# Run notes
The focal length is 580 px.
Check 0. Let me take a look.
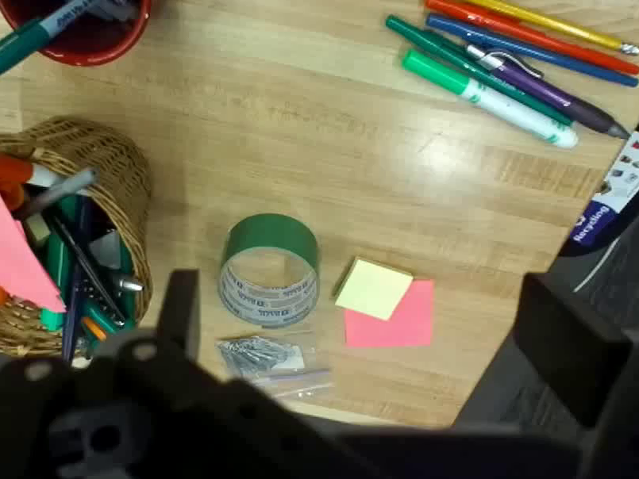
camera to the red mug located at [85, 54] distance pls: Depth: 32.8 cm.
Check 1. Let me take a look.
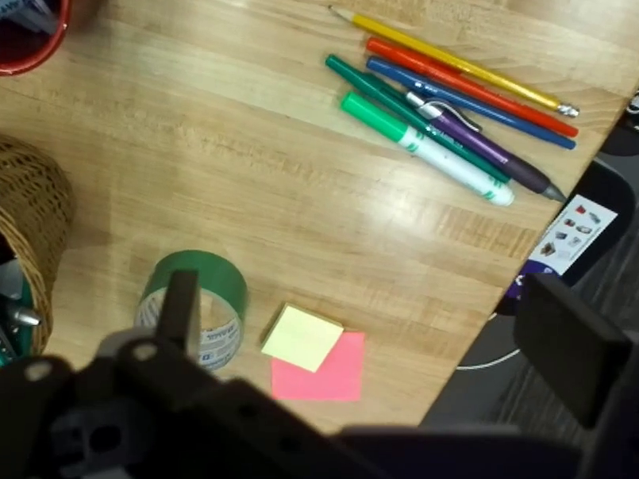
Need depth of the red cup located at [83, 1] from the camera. 31.5 cm from the camera.
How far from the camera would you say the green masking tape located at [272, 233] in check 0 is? It's about 45.9 cm away.
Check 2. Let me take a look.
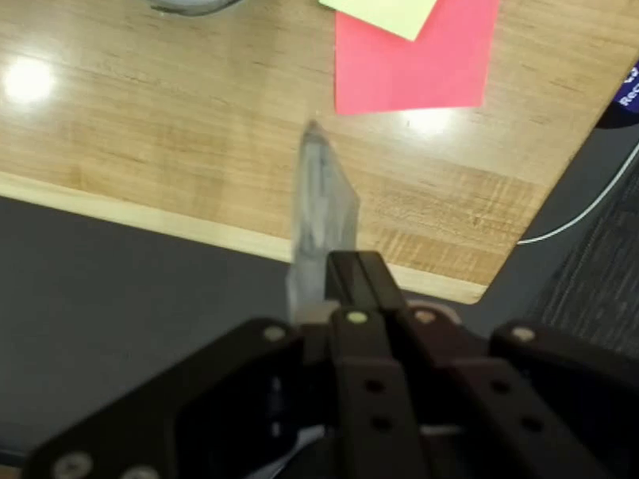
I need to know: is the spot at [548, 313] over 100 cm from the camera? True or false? true
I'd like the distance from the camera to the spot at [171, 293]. Close to 170.0 cm.
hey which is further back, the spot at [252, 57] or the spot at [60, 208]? the spot at [60, 208]
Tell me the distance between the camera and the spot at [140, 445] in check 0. It's 11.1 cm away.
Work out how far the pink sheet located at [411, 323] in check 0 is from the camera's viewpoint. Close to 54.0 cm.
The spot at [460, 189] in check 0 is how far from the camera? I'd estimate 46.5 cm.
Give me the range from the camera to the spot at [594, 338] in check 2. 181.7 cm from the camera.
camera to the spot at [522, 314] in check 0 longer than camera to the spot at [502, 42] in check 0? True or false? false
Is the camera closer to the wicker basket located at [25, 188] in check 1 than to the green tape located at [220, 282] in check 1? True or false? true
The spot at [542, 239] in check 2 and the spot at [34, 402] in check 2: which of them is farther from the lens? It would be the spot at [34, 402] in check 2.
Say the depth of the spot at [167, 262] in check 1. The depth is 43.2 cm.
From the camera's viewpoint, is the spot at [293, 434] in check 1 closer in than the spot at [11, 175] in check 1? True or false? true
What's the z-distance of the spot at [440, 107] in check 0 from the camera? Maybe 42.8 cm.
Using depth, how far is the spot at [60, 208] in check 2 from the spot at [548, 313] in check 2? Roughly 164.4 cm.
